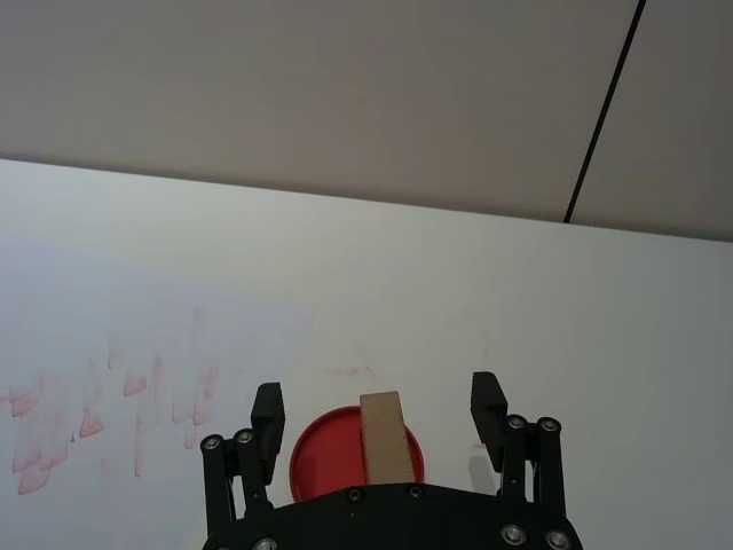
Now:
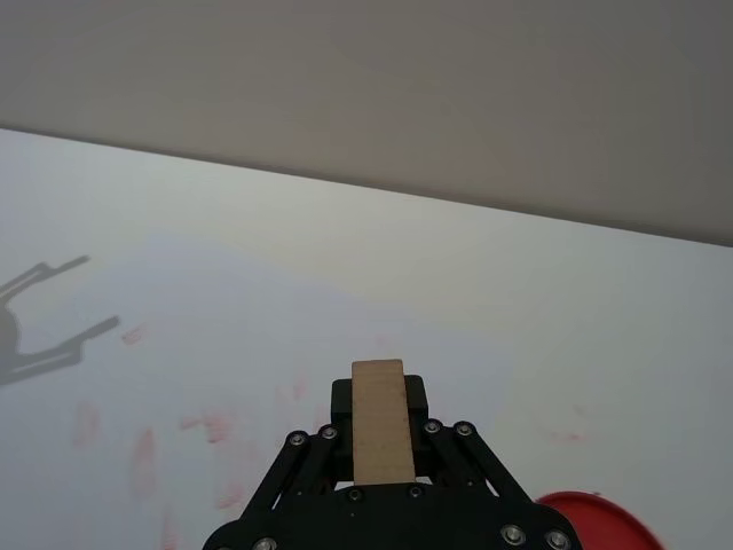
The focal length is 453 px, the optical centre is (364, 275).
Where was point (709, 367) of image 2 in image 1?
[470, 308]
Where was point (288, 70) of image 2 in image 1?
[111, 70]
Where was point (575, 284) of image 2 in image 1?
[376, 253]
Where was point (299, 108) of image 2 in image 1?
[129, 107]
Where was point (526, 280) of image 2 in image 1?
[335, 252]
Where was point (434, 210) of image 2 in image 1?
[264, 199]
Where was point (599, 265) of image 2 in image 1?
[398, 236]
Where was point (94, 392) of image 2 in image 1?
out of view
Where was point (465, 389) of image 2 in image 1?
[269, 345]
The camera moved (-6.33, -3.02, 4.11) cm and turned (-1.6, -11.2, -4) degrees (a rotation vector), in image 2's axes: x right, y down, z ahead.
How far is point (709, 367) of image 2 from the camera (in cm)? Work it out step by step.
In image 1: (470, 308)
Lens distortion: small
Without the rotation = (470, 308) rotated by (1.6, 11.2, 4) degrees = (566, 308)
Parallax in x = 566 - 709 = -143 px
Pixels from centre = 566 - 364 = 202 px
Depth = (focal length * move right - pixels from centre * move ahead) / parallax = (453 * (-6.33) - 202 * 4.11) / (-143) = (-2867.49 - 830.22) / (-143) = -3697.71 / (-143) = 25.9 cm
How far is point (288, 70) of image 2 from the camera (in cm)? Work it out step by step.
In image 1: (111, 70)
Lens distortion: small
Without the rotation = (111, 70) rotated by (1.6, 11.2, 4) degrees = (228, 59)
Parallax in x = 228 - 288 = -60 px
Pixels from centre = 228 - 364 = -136 px
Depth = (focal length * move right - pixels from centre * move ahead) / parallax = (453 * (-6.33) - (-136) * 4.11) / (-60) = (-2867.49 - (-558.96)) / (-60) = -2308.53 / (-60) = 38.5 cm
